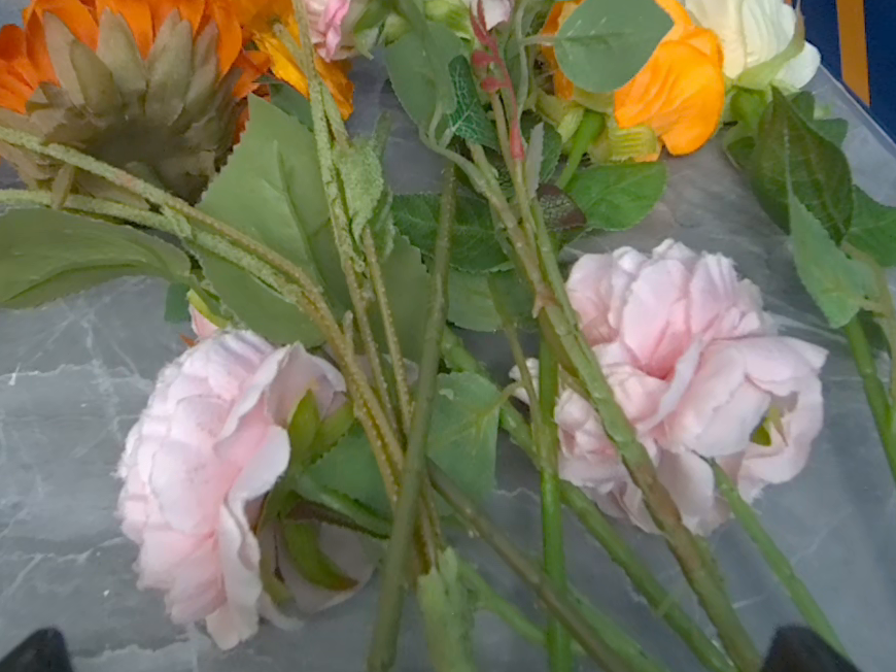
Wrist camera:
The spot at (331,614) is 0.0 centimetres above the tabletop.
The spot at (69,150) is 5.3 centimetres above the tabletop.
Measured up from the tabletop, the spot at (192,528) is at 4.2 centimetres.
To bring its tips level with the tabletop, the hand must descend 7.4 centimetres.
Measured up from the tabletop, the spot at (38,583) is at 0.0 centimetres.
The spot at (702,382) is 4.4 centimetres above the tabletop.
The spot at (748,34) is 4.2 centimetres above the tabletop.
